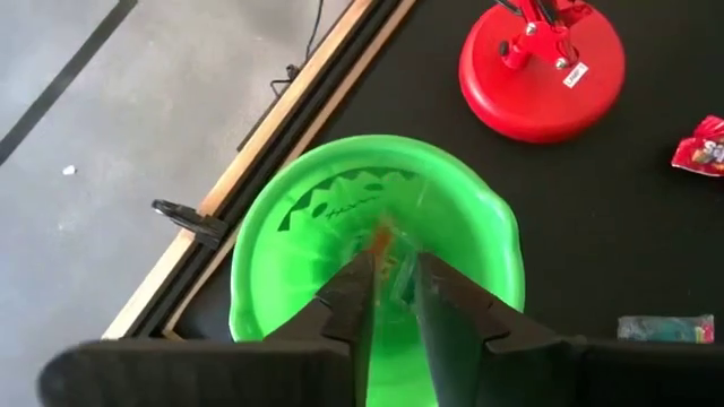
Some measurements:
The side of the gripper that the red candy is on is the right.
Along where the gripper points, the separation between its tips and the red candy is 21.9 cm.
